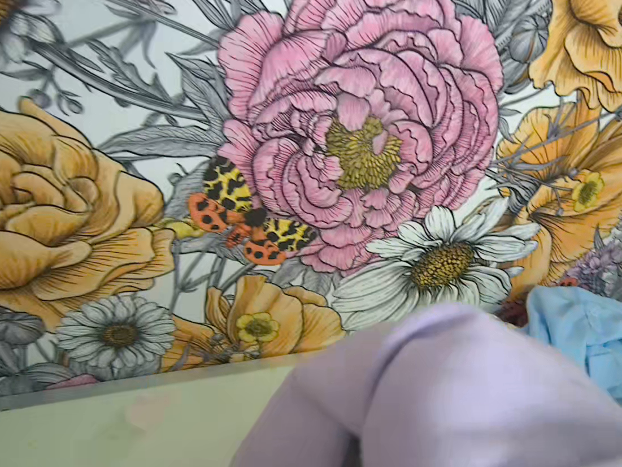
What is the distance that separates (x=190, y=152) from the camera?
1.418 feet

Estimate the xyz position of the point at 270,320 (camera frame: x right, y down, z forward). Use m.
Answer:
(-0.052, 0.117, 0.577)

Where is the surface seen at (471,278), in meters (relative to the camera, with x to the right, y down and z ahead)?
(0.265, 0.069, 0.592)

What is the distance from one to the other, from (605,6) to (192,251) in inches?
22.27

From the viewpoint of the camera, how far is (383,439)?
0.269 feet

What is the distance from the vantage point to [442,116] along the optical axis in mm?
437

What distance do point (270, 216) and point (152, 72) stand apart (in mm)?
183

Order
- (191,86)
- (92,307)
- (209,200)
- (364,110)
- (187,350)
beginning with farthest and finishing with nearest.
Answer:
1. (187,350)
2. (92,307)
3. (209,200)
4. (364,110)
5. (191,86)

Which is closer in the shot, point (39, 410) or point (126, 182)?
point (126, 182)

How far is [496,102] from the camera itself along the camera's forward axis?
1.427 feet

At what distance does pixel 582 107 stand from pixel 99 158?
1.885 ft

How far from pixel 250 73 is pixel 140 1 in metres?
0.099

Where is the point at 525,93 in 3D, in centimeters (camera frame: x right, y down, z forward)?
(26.9, -16.6, 43.2)

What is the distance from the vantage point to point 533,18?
386 mm

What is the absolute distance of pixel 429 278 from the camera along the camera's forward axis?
1.896ft

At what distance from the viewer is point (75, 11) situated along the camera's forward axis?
1.168 feet

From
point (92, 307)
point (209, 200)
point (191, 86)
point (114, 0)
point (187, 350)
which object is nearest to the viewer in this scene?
point (114, 0)

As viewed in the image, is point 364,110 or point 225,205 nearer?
point 364,110

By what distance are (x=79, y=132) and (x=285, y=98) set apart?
0.632 feet

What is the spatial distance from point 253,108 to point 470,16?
25.0 centimetres

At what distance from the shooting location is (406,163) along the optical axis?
46.7 centimetres

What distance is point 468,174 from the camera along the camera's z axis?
1.594ft

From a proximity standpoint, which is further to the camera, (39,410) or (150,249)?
(39,410)
